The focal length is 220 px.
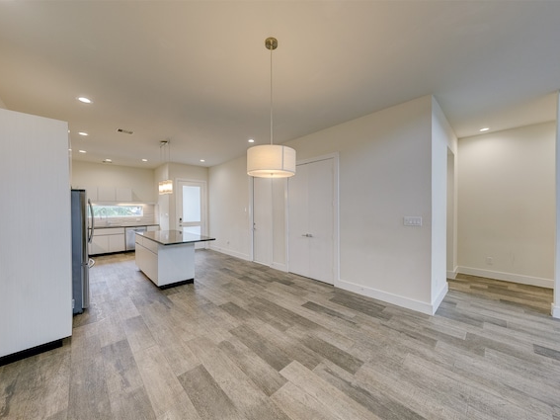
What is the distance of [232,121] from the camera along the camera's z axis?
3.61 meters

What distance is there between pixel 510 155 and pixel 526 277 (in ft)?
7.40

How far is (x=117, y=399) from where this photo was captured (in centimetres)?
160

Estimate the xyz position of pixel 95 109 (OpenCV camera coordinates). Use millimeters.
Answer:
(-2704, -1474, 3127)

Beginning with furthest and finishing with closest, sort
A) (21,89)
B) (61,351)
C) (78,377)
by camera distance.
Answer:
(21,89)
(61,351)
(78,377)

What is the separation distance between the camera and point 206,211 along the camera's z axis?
756 cm

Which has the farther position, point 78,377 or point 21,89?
point 21,89

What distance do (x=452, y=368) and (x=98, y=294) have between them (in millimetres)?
4796

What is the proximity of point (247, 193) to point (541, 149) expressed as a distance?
582cm

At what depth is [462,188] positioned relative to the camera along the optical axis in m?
4.59

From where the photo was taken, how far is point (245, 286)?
3936 mm

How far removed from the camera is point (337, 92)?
2.75 m

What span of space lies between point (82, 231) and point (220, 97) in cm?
264

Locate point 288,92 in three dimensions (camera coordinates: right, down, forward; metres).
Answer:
(0.11, -1.49, 2.74)

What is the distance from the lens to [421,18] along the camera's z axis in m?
1.69

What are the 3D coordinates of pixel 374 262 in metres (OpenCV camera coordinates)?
(1.47, 0.81, 3.40)

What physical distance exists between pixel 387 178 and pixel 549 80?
6.44 feet

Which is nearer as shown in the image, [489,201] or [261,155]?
[261,155]

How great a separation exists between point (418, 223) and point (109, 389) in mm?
3665

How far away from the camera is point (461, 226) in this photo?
15.2 feet

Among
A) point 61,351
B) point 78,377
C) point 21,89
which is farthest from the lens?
point 21,89

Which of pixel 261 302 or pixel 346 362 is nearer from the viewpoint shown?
pixel 346 362

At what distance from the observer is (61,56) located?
6.75 feet
